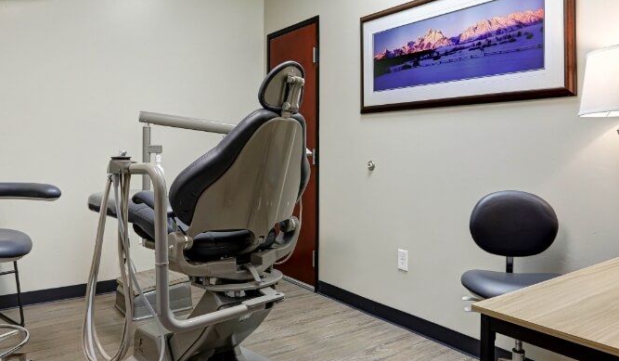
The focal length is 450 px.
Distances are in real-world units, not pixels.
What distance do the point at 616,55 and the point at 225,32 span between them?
2.95 meters

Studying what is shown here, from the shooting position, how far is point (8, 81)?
291 cm

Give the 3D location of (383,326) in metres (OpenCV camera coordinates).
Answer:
(0.45, 0.87, 2.71)

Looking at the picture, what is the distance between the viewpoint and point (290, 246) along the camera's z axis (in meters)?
1.85

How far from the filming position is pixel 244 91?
3.88 meters

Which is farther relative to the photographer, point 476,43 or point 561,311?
point 476,43

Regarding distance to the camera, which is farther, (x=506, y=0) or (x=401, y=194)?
(x=401, y=194)

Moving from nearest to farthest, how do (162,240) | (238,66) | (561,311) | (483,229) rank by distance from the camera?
(561,311) < (162,240) < (483,229) < (238,66)

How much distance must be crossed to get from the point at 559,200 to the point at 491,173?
34 centimetres

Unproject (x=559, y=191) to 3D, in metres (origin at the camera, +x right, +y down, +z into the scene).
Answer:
(1.11, 0.05, 1.98)

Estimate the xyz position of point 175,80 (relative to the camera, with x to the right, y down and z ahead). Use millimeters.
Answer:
(-1052, -791, 3518)

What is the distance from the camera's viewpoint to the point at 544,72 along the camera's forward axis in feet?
6.52

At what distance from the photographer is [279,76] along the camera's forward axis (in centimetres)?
151

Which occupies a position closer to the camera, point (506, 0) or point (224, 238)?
point (224, 238)

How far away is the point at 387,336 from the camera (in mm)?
2560

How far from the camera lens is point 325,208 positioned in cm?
332

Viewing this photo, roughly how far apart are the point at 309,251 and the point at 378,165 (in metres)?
0.99

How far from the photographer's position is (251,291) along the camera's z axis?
1.79 meters

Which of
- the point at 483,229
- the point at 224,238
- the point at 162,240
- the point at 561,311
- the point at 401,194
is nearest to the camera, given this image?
the point at 561,311

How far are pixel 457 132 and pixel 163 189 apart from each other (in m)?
1.60

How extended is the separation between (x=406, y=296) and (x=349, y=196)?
30.7 inches

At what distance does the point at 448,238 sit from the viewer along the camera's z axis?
2424 mm

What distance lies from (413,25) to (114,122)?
2191mm
